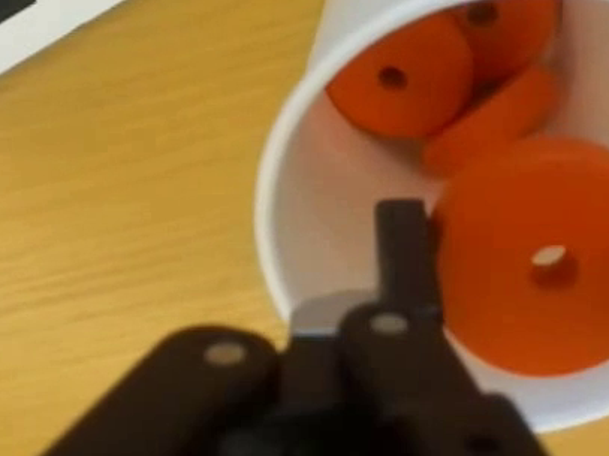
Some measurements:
i need the depth for the orange disc at x=552, y=208
In mm, please. A rough figure will do. Leave out the unit.
Answer:
161
What is the depth value of the spot at x=283, y=76? In mm, please. A rough figure will do. Leave out the unit.
Answer:
284
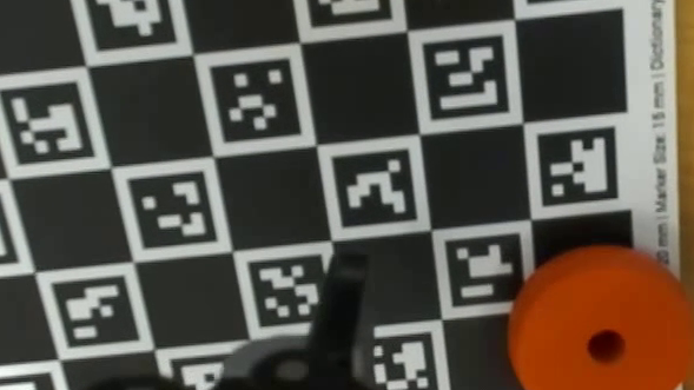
i need the depth for the orange circle at x=581, y=382
In mm, please. A rough figure will do. Leave out the unit.
Answer:
169
What is the depth value of the spot at x=306, y=26? In mm, please. A rough figure will do. Leave out the unit.
Answer:
160
